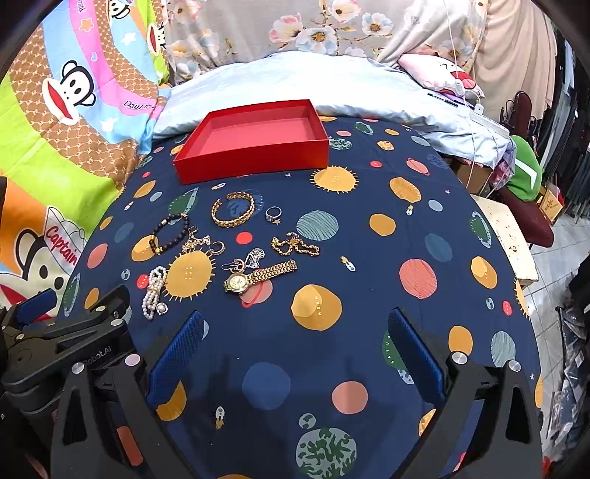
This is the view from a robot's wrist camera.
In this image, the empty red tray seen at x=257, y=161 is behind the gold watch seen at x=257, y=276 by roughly 3.6 inches.
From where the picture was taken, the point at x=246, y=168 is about 12.9 inches away.
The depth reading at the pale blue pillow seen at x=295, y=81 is 24.7 inches.
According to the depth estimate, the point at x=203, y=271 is 9.4 inches from the camera.
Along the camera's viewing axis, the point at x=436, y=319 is 7.5 inches out.
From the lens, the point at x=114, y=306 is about 4.2 inches away.
